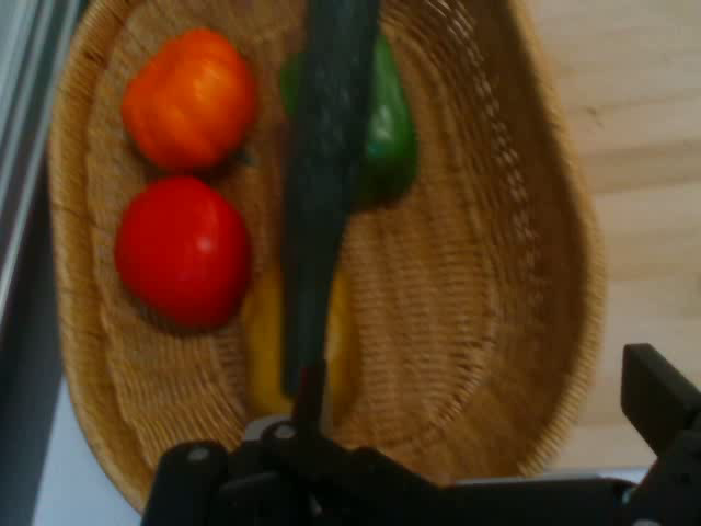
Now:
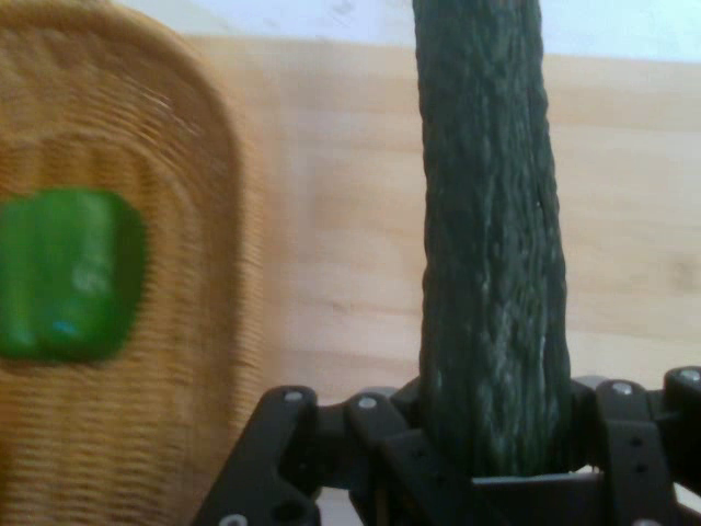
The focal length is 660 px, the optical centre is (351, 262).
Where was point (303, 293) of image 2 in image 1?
hidden
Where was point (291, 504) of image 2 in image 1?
on the gripper
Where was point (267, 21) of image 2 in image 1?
out of view
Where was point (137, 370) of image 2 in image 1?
[426, 202]
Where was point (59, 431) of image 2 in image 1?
[374, 264]
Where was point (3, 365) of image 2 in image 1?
hidden
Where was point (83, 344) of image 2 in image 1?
[389, 172]
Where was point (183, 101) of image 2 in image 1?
out of view
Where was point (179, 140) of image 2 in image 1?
[408, 6]
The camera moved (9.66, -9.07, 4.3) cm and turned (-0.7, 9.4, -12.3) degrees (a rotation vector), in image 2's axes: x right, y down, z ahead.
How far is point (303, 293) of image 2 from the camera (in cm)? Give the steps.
Match in image 1: hidden, so can't triangulate
Estimated depth: about 35.3 cm
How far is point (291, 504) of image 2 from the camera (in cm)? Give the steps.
Match in image 1: it moves with the camera, so can't triangulate
Estimated depth: about 10.6 cm
